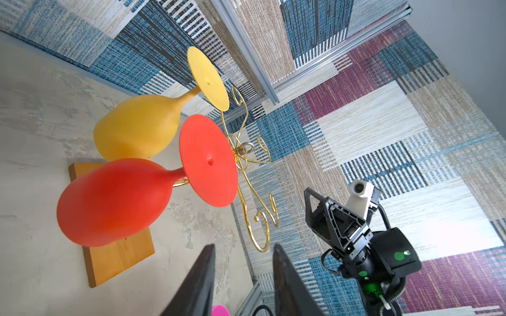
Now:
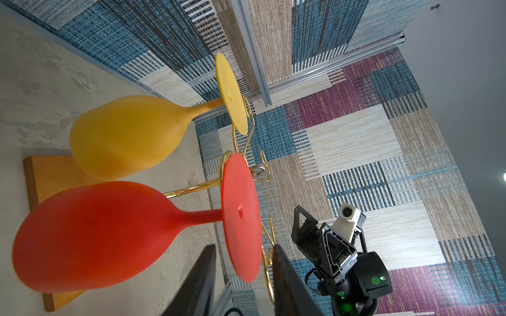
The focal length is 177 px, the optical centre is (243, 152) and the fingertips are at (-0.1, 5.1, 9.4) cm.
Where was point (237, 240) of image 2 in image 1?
[206, 184]
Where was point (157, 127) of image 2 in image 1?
[154, 117]
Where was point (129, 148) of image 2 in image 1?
[134, 136]
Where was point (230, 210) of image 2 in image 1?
[194, 157]
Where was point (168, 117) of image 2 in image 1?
[162, 107]
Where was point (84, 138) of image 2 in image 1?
[104, 133]
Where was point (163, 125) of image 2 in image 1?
[159, 114]
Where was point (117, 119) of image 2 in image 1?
[125, 115]
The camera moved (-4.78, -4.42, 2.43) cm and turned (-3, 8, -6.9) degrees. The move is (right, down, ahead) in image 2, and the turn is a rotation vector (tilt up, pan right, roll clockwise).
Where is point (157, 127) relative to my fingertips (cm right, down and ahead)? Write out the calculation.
In image 1: (154, 117)
Lens distortion: small
Without the rotation = (154, 117) rotated by (3, -8, 6.9) degrees = (125, 91)
Shift in y = 91 - 127 = -36 px
Pixels from centre = 91 - 152 = -61 px
Depth = (focal length * move down - pixels from centre * move ahead) / shift = (177 * (-4.42) - (-61) * 2.43) / (-36) = (-782.34 - (-148.23)) / (-36) = -634.11 / (-36) = 17.6 cm
Right of the camera ≈ -8.5 cm
Down from the camera ≈ -2.3 cm
Offset = (right, down, depth) - fingertips = (-8.5, -2.3, 17.6) - (-0.1, 5.1, 9.4) = (-8.4, -7.4, 8.2) cm
Between the fingers? no
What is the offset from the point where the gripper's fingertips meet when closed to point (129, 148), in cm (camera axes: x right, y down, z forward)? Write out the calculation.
In image 1: (134, 136)
Lens distortion: small
Without the rotation = (134, 136) rotated by (3, -8, 6.9) degrees = (99, 108)
Shift in y = 108 - 148 = -40 px
Pixels from centre = 108 - 152 = -44 px
Depth = (focal length * move down - pixels from centre * move ahead) / shift = (177 * (-4.42) - (-44) * 2.43) / (-40) = (-782.34 - (-106.92)) / (-40) = -675.42 / (-40) = 16.9 cm
Right of the camera = (x - centre x) * depth / focal length = (129 - 243) * 16.9 / 177 = -10.9 cm
Down from the camera = (y - centre y) * depth / focal length = (148 - 152) * 16.9 / 177 = -0.4 cm
Offset = (right, down, depth) - fingertips = (-10.9, -0.4, 16.9) - (-0.1, 5.1, 9.4) = (-10.8, -5.5, 7.5) cm
Between the fingers? no
